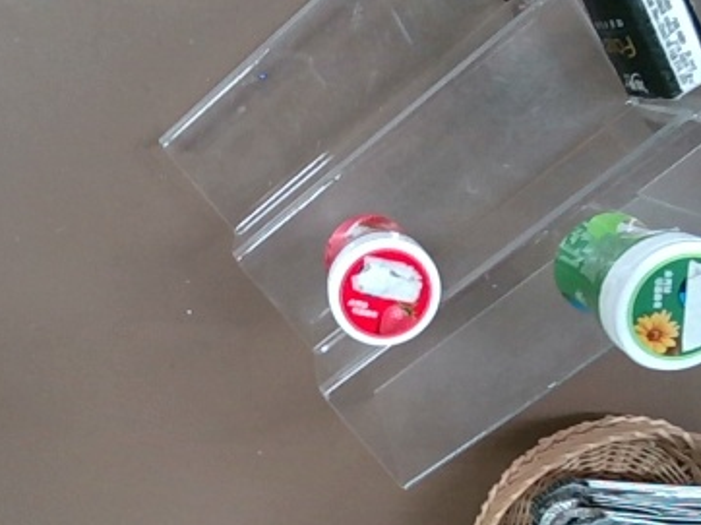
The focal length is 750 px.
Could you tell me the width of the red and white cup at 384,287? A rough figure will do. roughly 5 centimeters
